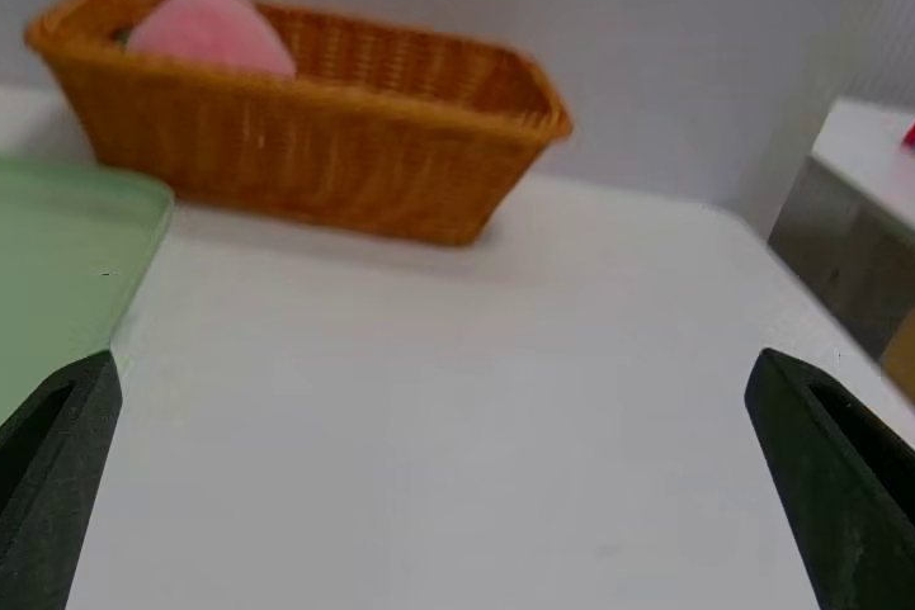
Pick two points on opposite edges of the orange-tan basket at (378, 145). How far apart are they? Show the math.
Real size ≈ 25.3 cm
Edges: (51, 69), (537, 157)
Size in the image = √((537 - 51)² + (157 - 69)²) = 494 px
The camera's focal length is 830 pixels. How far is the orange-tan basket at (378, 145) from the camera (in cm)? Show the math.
Distance = focal length × real size / size in the image = 830 × 25.3 / 494 = 42.5 cm
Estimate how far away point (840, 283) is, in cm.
93.6
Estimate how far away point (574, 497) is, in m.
0.316
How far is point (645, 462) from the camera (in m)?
0.343
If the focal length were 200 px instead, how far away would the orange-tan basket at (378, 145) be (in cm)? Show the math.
Distance = focal length × real size / size in the image = 200 × 25.3 / 494 = 10.2 cm
